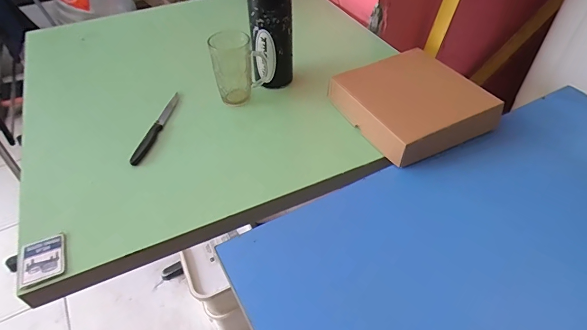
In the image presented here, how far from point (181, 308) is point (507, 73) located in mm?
1325

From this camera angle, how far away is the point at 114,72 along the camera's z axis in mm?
958

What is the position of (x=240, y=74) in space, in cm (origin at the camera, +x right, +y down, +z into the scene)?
(-9.8, -16.8, 68.9)

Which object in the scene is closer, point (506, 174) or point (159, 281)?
point (506, 174)

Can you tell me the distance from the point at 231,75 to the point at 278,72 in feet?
0.345

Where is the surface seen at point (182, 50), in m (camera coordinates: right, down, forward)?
(-0.338, -0.348, 1.132)

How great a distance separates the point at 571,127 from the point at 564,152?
68 millimetres

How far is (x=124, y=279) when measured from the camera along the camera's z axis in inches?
45.48

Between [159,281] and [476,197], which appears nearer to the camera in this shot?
[476,197]

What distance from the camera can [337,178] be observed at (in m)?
0.601

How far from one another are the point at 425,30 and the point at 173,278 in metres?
1.100

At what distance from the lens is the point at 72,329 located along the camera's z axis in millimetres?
1070

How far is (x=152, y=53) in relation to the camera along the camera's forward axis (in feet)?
3.458

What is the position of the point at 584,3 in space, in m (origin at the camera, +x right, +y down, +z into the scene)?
(0.774, -0.430, 0.986)

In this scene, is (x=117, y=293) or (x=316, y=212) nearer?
(x=316, y=212)

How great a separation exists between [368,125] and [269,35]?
0.247m

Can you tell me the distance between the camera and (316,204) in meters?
0.572

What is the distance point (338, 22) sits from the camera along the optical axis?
3.150 ft

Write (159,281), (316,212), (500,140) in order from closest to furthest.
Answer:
1. (316,212)
2. (500,140)
3. (159,281)

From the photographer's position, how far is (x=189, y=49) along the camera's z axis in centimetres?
114.6

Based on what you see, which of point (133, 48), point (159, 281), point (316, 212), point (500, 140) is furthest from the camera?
point (159, 281)

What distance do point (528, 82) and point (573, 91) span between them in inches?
20.31

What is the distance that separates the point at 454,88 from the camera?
69.2cm
